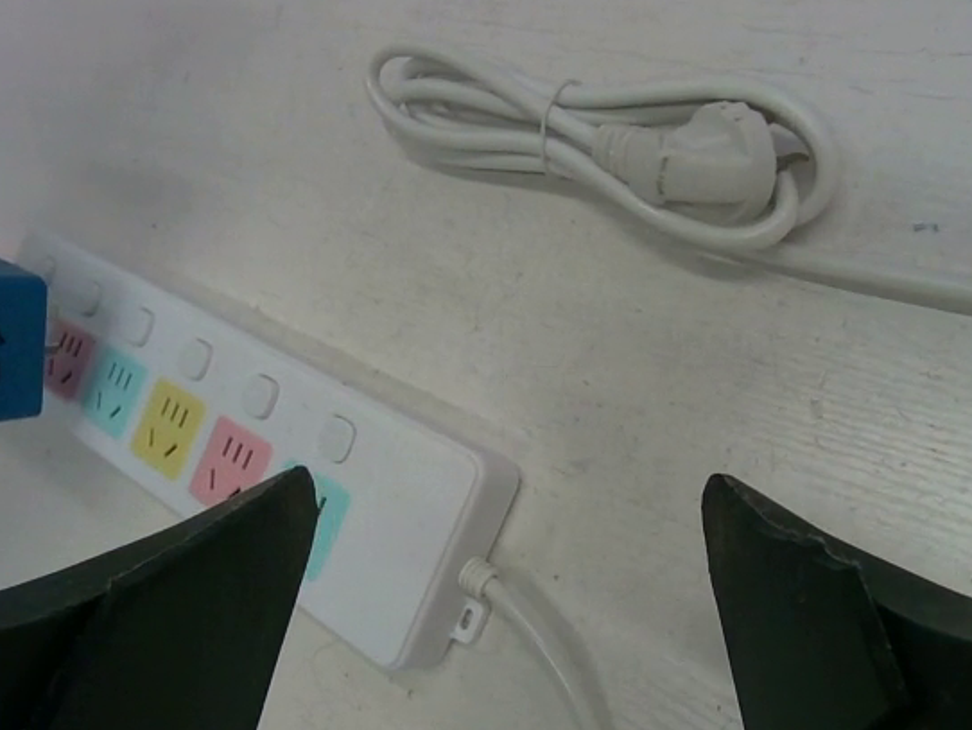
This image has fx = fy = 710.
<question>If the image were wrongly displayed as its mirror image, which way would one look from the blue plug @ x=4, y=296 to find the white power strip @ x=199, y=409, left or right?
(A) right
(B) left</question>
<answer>B</answer>
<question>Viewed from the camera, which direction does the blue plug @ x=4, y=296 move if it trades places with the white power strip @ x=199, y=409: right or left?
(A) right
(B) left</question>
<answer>A</answer>
